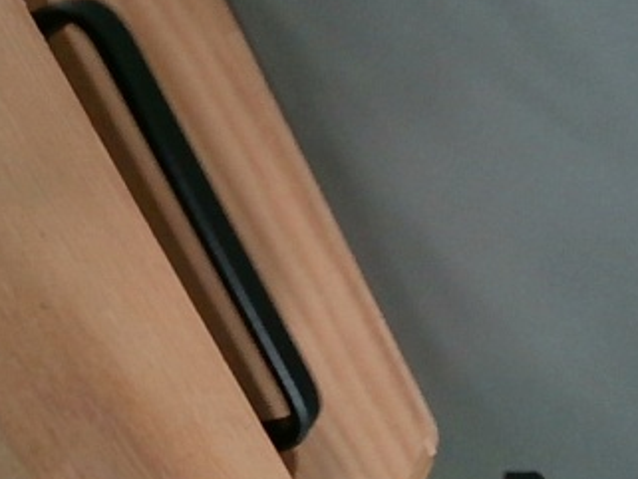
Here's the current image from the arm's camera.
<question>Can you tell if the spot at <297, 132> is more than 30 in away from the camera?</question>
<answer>no</answer>
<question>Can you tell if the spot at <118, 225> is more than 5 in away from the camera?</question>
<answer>yes</answer>
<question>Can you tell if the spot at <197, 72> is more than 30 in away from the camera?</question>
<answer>no</answer>
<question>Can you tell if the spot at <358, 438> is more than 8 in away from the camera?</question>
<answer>yes</answer>
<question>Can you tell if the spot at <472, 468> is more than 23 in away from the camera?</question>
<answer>no</answer>
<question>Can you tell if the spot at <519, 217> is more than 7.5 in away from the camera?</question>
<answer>yes</answer>
